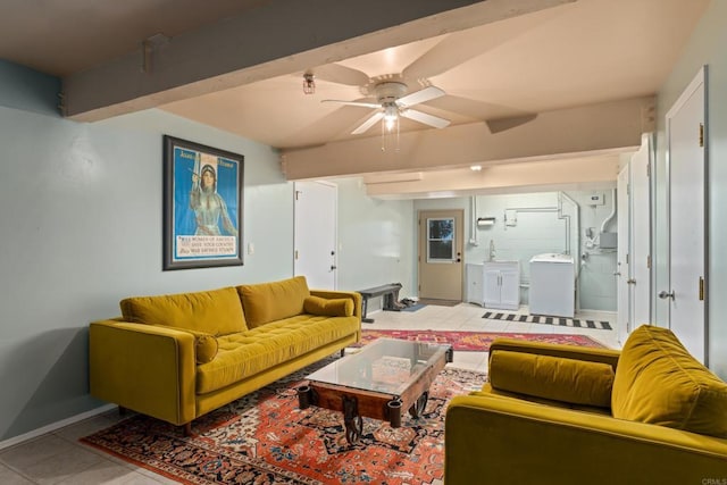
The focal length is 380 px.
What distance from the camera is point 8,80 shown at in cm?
234

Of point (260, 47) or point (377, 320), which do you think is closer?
point (260, 47)

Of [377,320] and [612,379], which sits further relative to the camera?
[377,320]

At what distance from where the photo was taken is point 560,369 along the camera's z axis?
196 centimetres

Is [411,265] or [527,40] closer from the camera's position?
[527,40]

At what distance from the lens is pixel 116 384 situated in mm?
2521

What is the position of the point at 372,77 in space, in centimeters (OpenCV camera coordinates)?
(6, -110, 254)

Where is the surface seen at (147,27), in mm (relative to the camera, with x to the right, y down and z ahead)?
(-1104, -1095, 1942)

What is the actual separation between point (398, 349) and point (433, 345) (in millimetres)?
301

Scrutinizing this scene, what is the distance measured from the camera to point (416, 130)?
382 centimetres

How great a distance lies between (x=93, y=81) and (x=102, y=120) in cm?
46

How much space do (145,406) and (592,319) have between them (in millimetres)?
6434

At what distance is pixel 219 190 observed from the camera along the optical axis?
12.1ft

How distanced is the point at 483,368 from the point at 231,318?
2400 millimetres

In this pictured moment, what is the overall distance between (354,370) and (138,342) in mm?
1402

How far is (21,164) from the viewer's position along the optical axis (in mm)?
2371

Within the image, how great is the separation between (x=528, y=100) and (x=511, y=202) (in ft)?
15.8

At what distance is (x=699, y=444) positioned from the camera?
107 centimetres

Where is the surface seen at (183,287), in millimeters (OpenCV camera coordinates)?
(-1593, 402, 3369)

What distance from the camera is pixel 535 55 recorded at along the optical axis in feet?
7.39

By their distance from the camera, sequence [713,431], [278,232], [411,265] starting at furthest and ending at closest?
[411,265] → [278,232] → [713,431]

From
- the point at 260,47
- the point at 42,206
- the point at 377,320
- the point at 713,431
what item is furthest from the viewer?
the point at 377,320

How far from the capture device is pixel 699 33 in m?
1.91
